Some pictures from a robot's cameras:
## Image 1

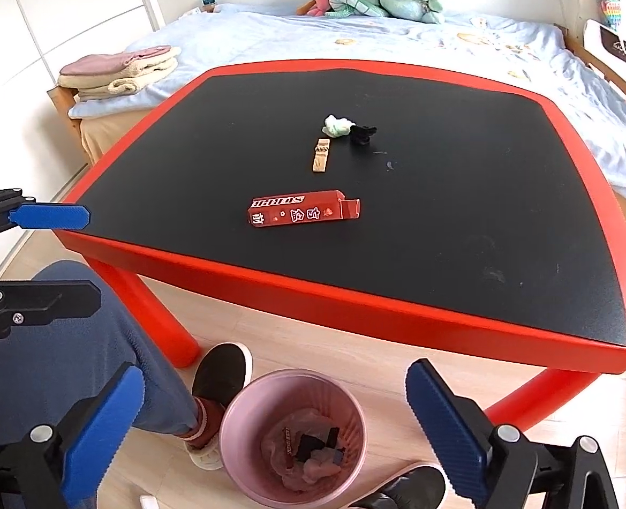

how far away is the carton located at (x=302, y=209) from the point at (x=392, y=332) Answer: 4.9 inches
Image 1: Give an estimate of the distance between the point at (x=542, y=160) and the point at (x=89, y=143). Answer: 50.6 inches
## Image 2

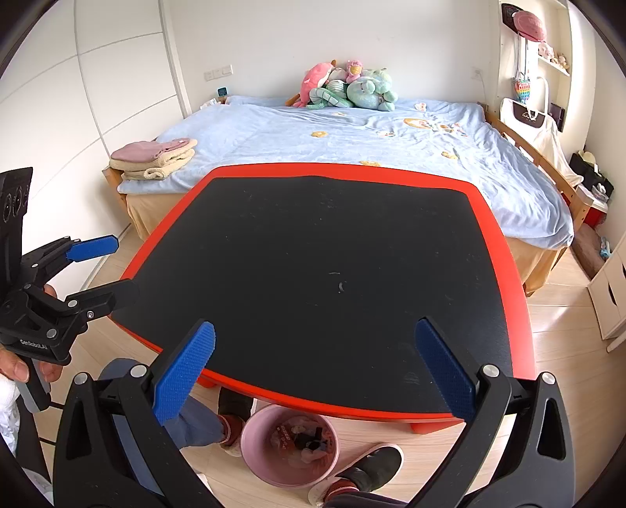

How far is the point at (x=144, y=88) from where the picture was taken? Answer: 44.0 inches
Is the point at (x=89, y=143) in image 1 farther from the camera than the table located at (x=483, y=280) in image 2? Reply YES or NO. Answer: YES
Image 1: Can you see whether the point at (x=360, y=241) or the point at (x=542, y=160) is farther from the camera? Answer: the point at (x=542, y=160)
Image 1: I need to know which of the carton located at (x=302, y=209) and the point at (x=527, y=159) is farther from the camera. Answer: the point at (x=527, y=159)
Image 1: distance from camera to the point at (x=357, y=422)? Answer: 16.3 inches
